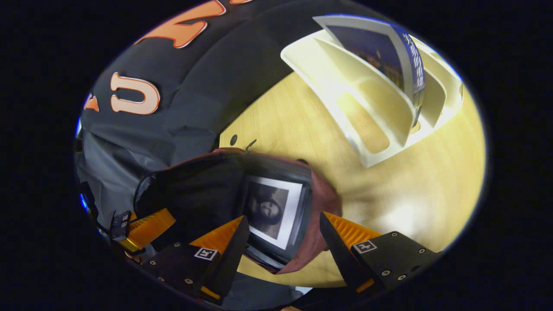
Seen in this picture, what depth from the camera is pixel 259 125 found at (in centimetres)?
47.0

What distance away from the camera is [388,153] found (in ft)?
0.621

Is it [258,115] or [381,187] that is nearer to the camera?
[381,187]

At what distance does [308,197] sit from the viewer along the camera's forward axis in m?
0.240

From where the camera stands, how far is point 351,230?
9.1 cm

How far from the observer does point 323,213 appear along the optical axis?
13.4 centimetres

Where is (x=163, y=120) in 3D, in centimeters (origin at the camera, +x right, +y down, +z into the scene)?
(-52.7, -20.3, 46.3)

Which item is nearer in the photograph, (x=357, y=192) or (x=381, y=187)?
(x=381, y=187)

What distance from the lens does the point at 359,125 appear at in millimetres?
239

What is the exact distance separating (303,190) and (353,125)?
182 millimetres

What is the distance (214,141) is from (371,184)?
0.730 meters

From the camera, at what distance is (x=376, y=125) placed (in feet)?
0.699

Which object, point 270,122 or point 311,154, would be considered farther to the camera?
point 270,122

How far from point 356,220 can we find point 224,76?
0.547 meters

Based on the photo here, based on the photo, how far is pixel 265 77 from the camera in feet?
1.355

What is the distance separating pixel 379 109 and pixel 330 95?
12.8cm

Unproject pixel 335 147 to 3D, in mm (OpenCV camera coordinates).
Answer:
(118, -28, 266)

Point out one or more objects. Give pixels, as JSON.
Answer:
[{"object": "schoolbag", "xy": [317, 207]}, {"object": "book", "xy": [272, 210]}]
